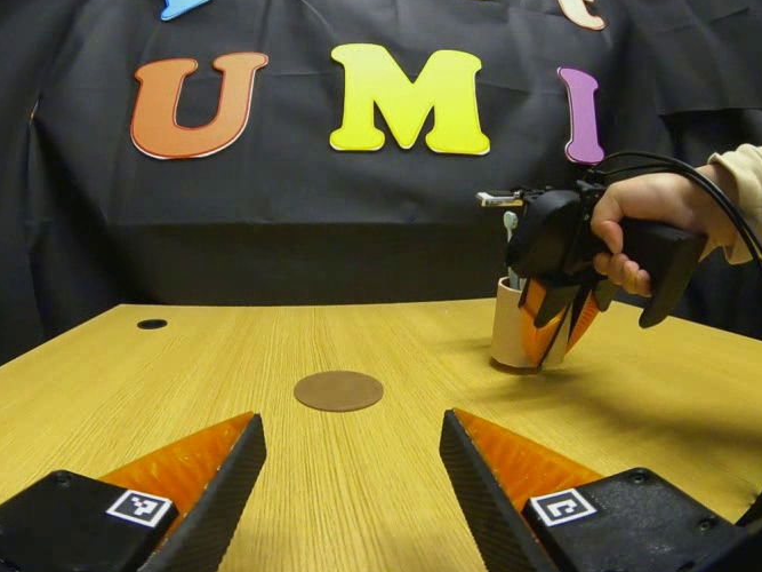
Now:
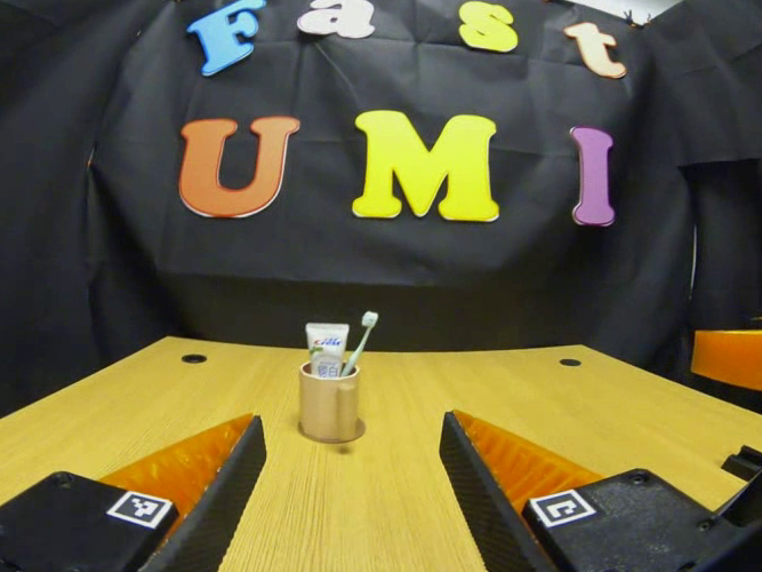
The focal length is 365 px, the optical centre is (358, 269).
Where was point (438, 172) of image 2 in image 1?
[423, 103]
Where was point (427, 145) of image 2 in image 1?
[410, 77]
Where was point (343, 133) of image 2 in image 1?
[317, 66]
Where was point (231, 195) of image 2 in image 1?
[190, 133]
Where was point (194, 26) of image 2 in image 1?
out of view
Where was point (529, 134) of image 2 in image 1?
[514, 73]
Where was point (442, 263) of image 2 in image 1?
[433, 198]
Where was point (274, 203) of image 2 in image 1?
[240, 139]
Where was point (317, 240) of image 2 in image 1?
[289, 178]
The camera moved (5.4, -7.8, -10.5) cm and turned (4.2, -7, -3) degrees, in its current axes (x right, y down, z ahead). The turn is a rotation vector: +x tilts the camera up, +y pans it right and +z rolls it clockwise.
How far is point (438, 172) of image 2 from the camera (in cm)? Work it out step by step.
Same point in image 1: (423, 103)
Lens distortion: too large to triangulate
Depth ~ 80.1 cm
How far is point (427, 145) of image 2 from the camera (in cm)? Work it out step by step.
Same point in image 1: (410, 77)
Lens distortion: too large to triangulate
Depth ~ 80.2 cm
